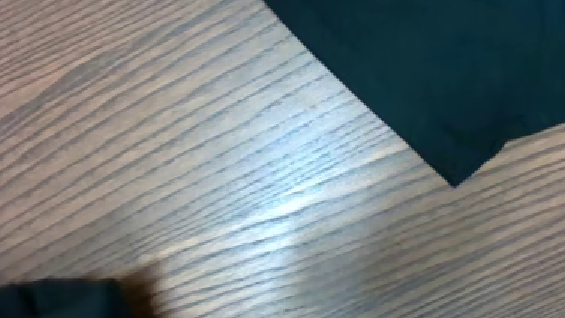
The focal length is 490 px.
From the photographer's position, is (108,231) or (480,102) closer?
(480,102)

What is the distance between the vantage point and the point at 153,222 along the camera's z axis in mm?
289

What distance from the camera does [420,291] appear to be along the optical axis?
0.264 metres

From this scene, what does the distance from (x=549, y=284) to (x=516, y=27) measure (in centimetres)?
14.3

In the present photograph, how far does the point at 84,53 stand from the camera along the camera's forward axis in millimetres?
302

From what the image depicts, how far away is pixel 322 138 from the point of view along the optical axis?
278 mm

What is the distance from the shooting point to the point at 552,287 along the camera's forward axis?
254mm

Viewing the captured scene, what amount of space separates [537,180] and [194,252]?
0.651 feet

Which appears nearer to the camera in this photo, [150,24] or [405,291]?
[405,291]

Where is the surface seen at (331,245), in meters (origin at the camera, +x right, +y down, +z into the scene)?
(0.029, 0.049, 0.273)

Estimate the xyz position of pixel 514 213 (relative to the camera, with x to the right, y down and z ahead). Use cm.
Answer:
(12.9, 3.0, 26.0)

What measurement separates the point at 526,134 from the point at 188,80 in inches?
7.67

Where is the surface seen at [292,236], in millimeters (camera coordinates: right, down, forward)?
(6, 44, 277)

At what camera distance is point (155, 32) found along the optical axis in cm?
29.7

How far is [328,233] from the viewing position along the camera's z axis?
0.274m

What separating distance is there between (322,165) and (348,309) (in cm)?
8.3

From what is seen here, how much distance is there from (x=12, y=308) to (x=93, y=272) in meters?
0.046

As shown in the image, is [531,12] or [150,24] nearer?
[531,12]

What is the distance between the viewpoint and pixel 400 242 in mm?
268

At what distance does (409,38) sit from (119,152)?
18.1 centimetres

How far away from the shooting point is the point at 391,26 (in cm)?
27.3
